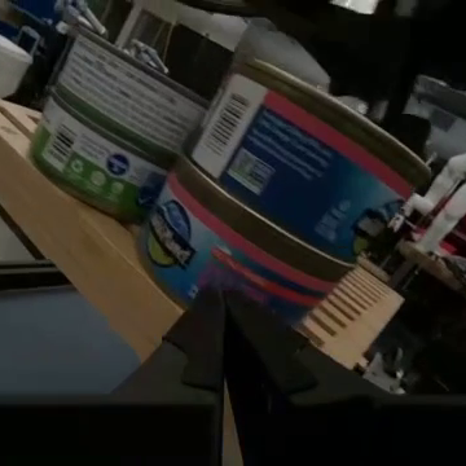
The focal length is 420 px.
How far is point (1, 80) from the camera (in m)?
3.392
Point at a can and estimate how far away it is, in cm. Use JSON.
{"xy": [293, 153], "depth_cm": 12.9}
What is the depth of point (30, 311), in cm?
38.1
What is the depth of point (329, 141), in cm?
12.5
